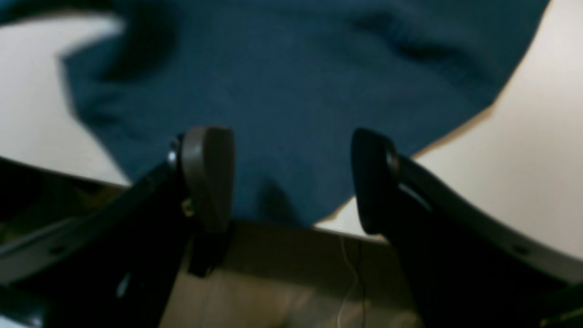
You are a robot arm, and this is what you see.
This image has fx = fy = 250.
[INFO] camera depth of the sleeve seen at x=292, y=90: 14.5 cm
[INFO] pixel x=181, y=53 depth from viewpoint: 14.3 cm
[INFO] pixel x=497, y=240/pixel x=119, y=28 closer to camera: Pixel x=497, y=240
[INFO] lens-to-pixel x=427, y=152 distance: 15.0 cm
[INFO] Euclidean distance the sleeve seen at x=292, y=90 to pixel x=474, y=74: 10.7 cm
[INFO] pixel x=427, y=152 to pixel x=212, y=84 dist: 13.4 cm
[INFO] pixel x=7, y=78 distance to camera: 13.9 cm
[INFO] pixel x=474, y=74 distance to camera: 14.5 cm
